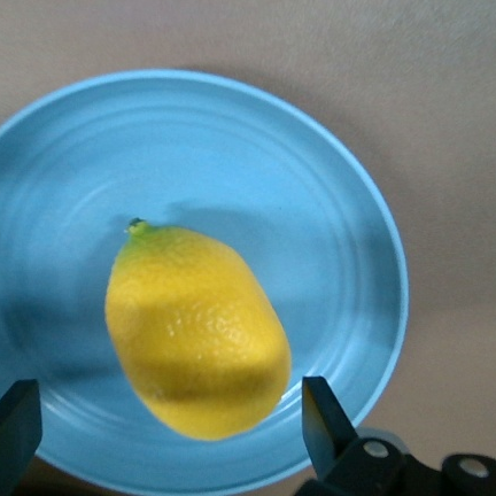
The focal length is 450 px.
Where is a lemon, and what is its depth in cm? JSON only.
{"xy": [195, 328], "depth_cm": 14.9}
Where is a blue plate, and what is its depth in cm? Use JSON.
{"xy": [62, 209], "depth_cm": 19.7}
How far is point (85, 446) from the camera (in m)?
0.23
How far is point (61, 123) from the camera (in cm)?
17.7
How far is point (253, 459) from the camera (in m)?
0.22
